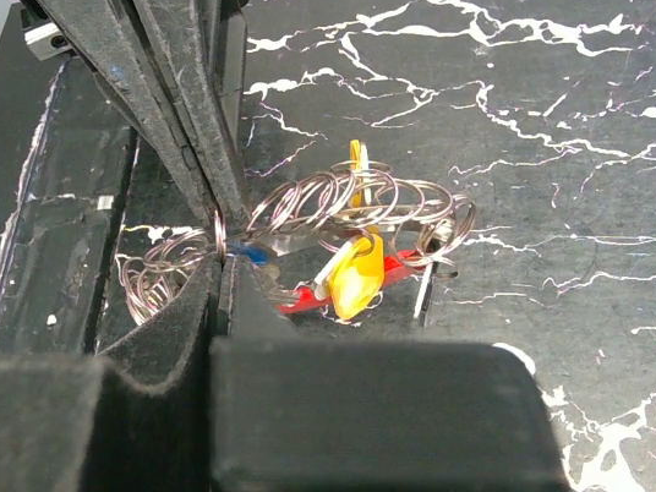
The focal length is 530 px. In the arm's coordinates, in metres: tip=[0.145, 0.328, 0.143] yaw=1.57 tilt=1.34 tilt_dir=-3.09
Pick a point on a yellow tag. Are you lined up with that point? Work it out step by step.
Yellow tag: at (356, 277)
Where the gripper would land if lowered vertically: (292, 352)
Offset right in the image ≈ 0.036 m
Offset up in the image ≈ 0.005 m
Image right, in the arm's axes = (cos(yaw), sin(yaw)) = (cos(1.57), sin(1.57)) = (0.001, 1.000)
Image up, in the arm's axes = (-sin(yaw), cos(yaw)) = (-1.000, 0.001)
Move = offset right · image right + offset up · image up = 0.036 · (0.001, 1.000) + 0.005 · (-1.000, 0.001) = (-0.005, 0.036) m
Goal = tip + move = (0.145, 0.328) + (-0.005, 0.036) = (0.140, 0.364) m
Length of the move = √((-0.005)² + 0.036²) = 0.036 m
Lined up (within 0.02 m)? 0.036 ≥ 0.02, so no
